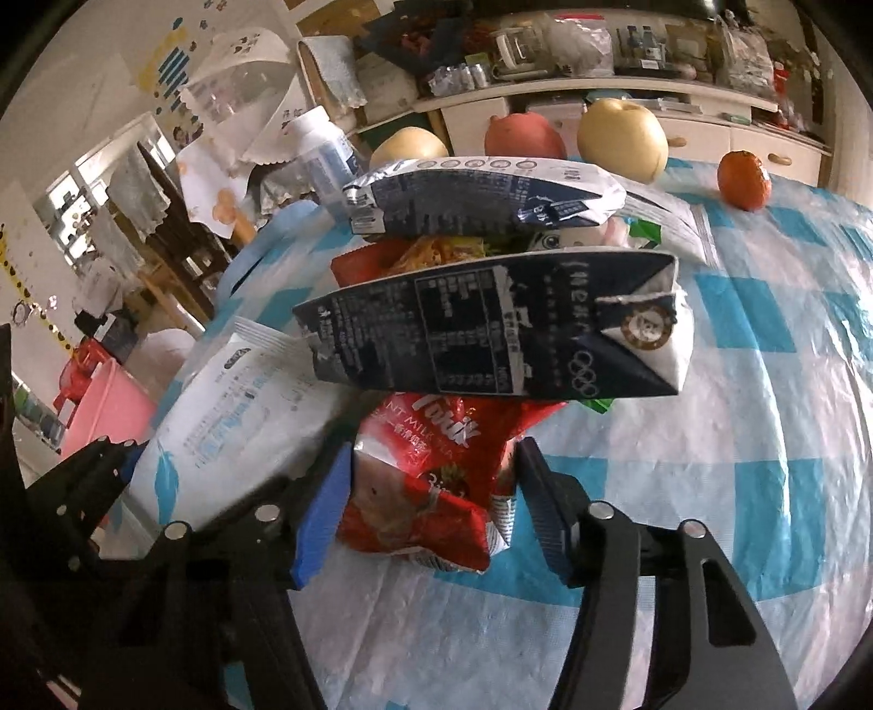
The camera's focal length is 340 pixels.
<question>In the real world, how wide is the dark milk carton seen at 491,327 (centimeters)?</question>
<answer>3.6 centimeters</answer>
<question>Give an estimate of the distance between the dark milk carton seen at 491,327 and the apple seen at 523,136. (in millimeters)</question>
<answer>228 millimeters</answer>
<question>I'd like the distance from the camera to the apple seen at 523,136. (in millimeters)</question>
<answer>222 millimeters</answer>
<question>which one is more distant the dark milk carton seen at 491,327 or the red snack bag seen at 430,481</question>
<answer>the red snack bag</answer>
